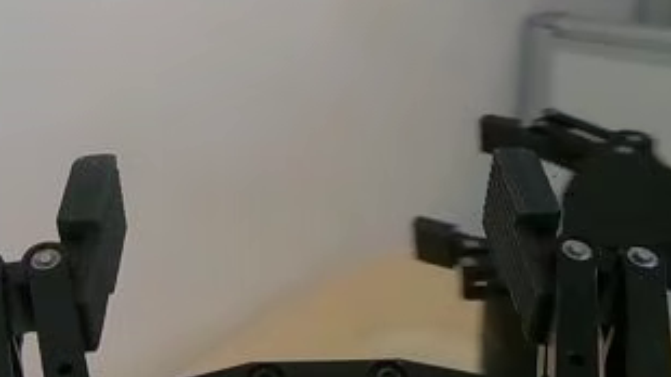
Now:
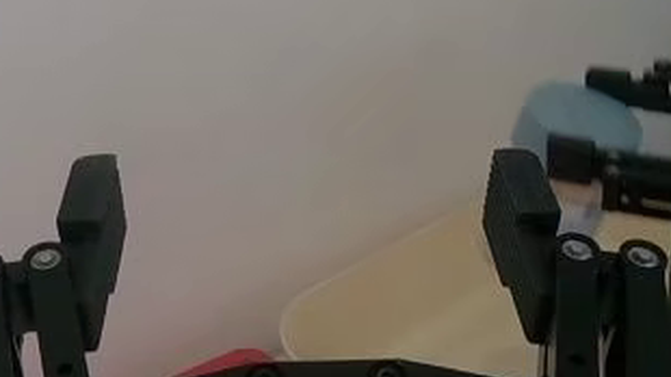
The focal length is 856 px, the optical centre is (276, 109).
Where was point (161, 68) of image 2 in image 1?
out of view
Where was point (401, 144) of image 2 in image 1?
[212, 248]
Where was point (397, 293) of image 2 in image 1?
out of view
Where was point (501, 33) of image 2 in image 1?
[310, 128]
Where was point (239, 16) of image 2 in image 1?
[24, 132]
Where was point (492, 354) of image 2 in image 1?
out of view
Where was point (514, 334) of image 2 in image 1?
out of view
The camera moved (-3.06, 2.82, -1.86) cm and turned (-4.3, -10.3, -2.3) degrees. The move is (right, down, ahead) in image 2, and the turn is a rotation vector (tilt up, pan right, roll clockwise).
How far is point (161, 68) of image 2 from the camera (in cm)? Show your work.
In image 1: out of view, so can't triangulate
Depth ~ 47.6 cm
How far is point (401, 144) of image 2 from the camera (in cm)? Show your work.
In image 1: (212, 248)
Lens distortion: small
Without the rotation = (212, 248) rotated by (4.3, 10.3, 2.3) degrees = (362, 183)
Disparity in x = 362 - 401 = -39 px
Pixels from centre = 362 - 276 = 86 px
Depth = (focal length * move right - pixels from centre * move ahead) / disparity = (856 * (-3.06) - 86 * (-1.86)) / (-39) = (-2619.36 - (-159.96)) / (-39) = -2459.4 / (-39) = 63.1 cm
